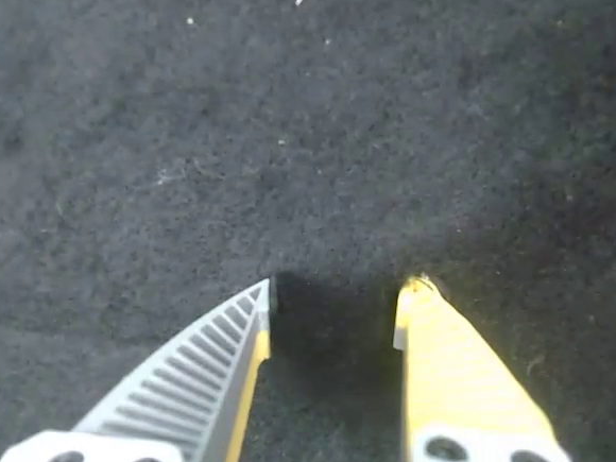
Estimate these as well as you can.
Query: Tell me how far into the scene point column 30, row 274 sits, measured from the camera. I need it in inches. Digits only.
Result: 4.9
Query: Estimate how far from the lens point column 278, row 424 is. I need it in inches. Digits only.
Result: 5.4
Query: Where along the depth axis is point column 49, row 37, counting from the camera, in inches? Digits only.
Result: 4.3
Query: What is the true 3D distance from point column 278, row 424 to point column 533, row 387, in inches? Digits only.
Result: 2.8
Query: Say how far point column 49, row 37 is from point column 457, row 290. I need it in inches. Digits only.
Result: 4.5
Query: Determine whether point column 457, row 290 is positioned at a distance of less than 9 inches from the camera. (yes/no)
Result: Yes.
